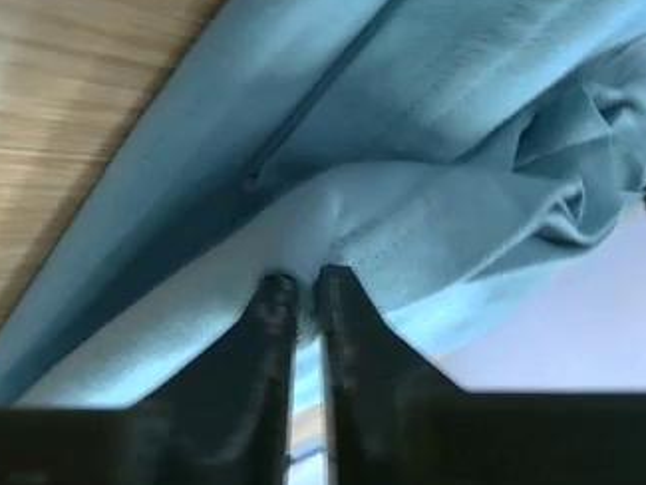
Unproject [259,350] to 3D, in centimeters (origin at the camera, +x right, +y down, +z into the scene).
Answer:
(-0.8, 1.3, 9.5)

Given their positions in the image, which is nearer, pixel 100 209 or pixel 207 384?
pixel 207 384

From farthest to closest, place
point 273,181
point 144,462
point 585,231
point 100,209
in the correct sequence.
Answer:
point 585,231, point 273,181, point 100,209, point 144,462

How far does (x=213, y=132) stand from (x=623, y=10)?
0.270 ft

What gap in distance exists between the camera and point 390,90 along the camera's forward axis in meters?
0.17

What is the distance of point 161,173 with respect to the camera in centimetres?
15.7

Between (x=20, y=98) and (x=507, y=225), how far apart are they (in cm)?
11.3

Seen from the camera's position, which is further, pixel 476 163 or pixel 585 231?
pixel 585 231

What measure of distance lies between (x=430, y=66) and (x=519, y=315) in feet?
2.37

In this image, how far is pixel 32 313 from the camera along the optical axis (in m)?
0.19

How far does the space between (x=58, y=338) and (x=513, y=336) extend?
2.352 feet

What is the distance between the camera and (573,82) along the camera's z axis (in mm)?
221

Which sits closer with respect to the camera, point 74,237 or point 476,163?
point 74,237

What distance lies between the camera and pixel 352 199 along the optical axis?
16.1cm

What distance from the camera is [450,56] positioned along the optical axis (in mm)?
156

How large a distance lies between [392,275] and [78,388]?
7.6cm

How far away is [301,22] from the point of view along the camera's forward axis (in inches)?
5.33

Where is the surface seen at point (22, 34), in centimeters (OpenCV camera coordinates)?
(-4.5, -3.1, 11.5)

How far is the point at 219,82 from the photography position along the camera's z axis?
14.0 centimetres

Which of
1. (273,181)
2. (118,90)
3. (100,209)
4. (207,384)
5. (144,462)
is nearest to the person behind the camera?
(144,462)

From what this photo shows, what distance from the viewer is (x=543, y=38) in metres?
0.15

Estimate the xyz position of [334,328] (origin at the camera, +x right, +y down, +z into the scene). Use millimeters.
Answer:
(2, 11, 103)
